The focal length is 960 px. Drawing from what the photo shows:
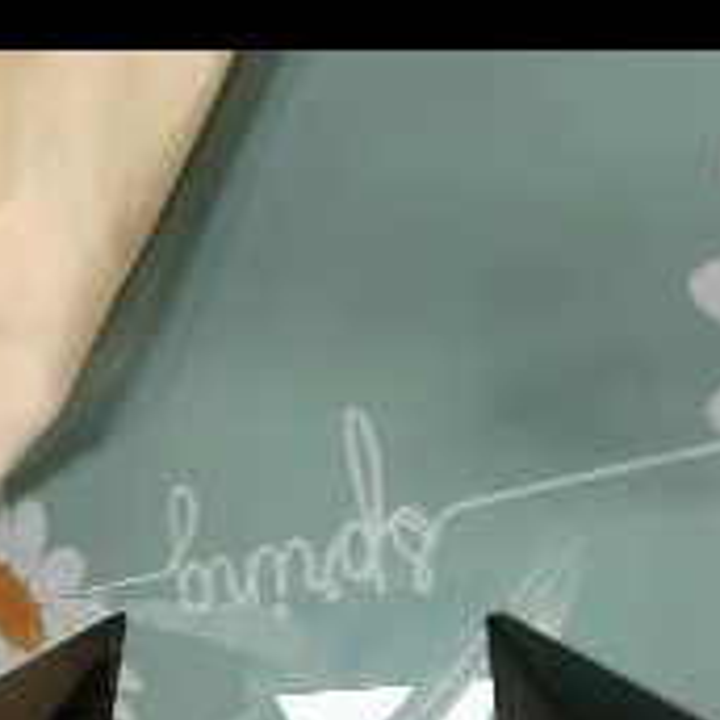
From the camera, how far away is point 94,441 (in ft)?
0.90

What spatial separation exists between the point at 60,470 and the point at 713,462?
0.19 metres

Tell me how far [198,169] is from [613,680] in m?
0.14

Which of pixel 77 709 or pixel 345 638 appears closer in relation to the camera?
pixel 77 709

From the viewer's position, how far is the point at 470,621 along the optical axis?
218mm

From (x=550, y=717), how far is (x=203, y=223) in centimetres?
13.1

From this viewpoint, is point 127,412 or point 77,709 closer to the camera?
point 77,709

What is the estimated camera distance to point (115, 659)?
178 mm

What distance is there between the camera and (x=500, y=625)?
7.38 inches

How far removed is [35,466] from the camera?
0.30 meters

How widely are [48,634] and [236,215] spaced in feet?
0.62

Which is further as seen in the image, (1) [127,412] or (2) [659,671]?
(1) [127,412]

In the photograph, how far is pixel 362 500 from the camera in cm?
22.4

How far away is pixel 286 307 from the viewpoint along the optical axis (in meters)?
0.22

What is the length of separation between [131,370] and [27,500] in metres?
0.08

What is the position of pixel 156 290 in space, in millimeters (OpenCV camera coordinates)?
(-51, -17, 239)

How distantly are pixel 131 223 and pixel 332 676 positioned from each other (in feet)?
0.42

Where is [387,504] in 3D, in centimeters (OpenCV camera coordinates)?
(0.6, 3.3, 22.0)

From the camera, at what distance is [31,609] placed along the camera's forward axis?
0.33 m

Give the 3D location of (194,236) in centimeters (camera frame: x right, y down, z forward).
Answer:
(-3.9, -2.9, 22.6)

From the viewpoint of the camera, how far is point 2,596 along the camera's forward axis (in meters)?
0.34
